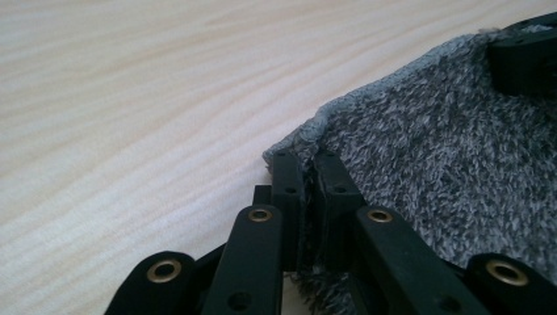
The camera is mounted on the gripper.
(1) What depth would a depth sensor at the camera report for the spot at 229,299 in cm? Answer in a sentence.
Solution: It's roughly 4.8 centimeters from the lens.
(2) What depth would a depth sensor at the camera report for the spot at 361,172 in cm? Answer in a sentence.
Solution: It's roughly 10.8 centimeters from the lens.
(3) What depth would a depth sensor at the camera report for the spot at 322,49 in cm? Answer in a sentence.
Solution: It's roughly 17.6 centimeters from the lens.
